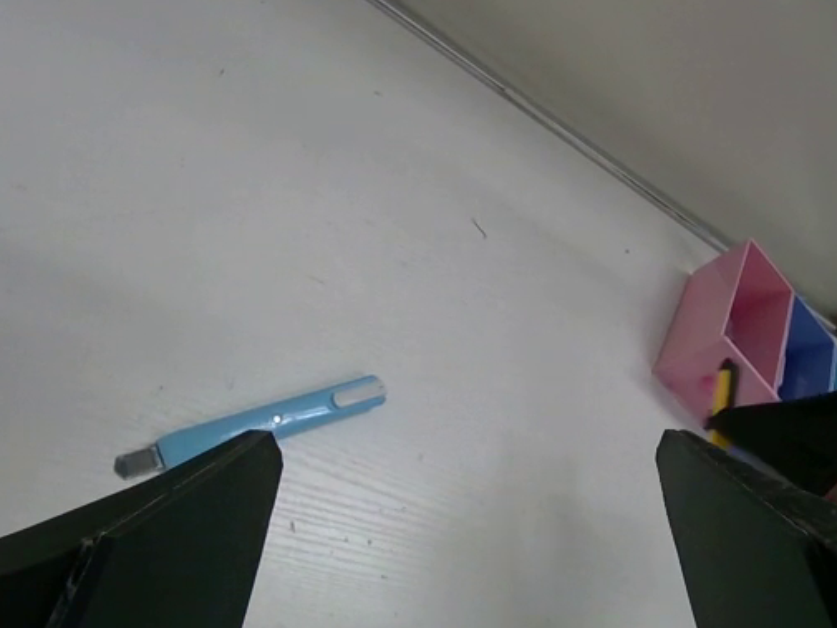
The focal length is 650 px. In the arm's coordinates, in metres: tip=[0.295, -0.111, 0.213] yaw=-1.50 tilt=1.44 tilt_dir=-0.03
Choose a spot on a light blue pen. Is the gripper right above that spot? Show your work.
Light blue pen: at (290, 416)
Spot straight below the gripper: (209, 588)
Offset right in the picture ~ 0.021 m
Offset up in the picture ~ 0.087 m
Picture right, in the arm's axes = (cos(yaw), sin(yaw)) = (cos(-1.50), sin(-1.50)) = (0.071, -0.997)
Picture up, in the arm's axes = (-sin(yaw), cos(yaw)) = (0.997, 0.071)
Move = offset right * picture right + offset up * picture up = 0.021 * (0.071, -0.997) + 0.087 * (0.997, 0.071) = (0.088, -0.015) m
Goal = tip + move = (0.295, -0.111) + (0.088, -0.015) = (0.383, -0.126) m
Length of the move = sqrt(0.088**2 + (-0.015)**2) = 0.089 m
Lined up (within 0.02 m)? 0.089 >= 0.02, so no
